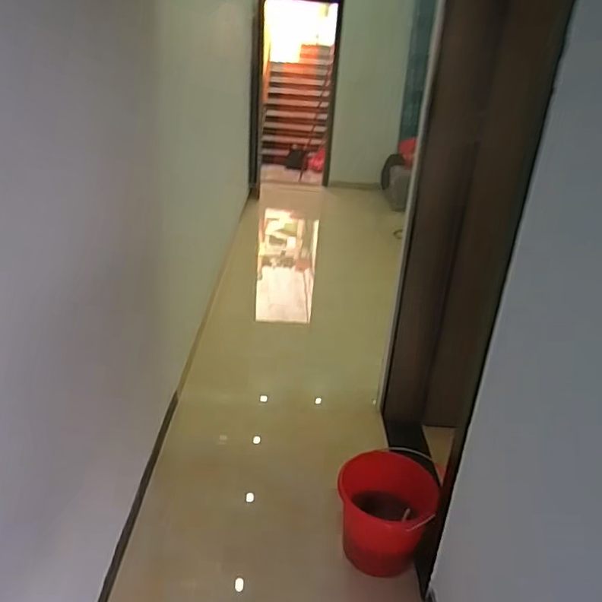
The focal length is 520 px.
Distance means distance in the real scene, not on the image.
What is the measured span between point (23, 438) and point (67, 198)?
0.590 metres

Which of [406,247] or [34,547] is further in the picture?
[406,247]

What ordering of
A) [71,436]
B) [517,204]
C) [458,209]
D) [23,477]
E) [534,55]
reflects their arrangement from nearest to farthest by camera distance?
1. [517,204]
2. [23,477]
3. [71,436]
4. [534,55]
5. [458,209]

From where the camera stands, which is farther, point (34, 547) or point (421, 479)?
point (421, 479)

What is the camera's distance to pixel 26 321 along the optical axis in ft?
4.041

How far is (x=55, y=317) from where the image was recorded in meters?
1.314

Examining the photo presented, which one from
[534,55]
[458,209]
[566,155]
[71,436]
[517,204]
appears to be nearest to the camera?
[566,155]

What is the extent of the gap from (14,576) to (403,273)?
1518 millimetres

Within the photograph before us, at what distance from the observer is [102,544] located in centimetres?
143.1

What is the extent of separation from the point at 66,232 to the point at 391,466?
1.210 meters

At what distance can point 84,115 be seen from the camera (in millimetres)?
1353

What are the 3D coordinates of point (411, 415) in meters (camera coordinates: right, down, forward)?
(0.441, 0.456, 2.072)

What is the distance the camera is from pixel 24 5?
3.684 ft

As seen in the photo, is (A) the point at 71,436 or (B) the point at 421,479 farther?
(B) the point at 421,479

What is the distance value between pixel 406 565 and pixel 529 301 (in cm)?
95.6

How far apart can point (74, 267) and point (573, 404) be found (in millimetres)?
1206

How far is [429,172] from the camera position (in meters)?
1.863

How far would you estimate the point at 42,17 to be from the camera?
1.160 m

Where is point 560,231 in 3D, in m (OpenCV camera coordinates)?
(0.485, -0.130, 0.971)

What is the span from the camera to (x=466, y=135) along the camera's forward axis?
1768mm

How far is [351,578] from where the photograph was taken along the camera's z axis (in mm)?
1545

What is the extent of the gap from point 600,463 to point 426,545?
0.906 m

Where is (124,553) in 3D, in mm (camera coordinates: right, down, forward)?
(-546, 780, 1604)
